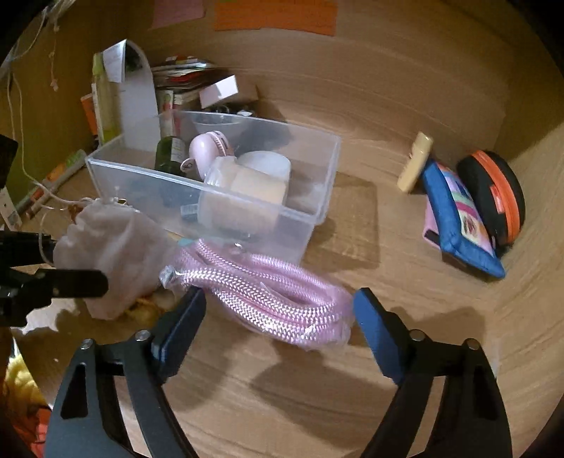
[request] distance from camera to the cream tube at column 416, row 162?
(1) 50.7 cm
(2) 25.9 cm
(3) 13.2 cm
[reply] 2
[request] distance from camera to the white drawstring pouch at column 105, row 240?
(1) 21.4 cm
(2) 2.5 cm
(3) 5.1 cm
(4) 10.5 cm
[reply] 4
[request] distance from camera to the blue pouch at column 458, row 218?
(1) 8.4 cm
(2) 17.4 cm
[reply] 2
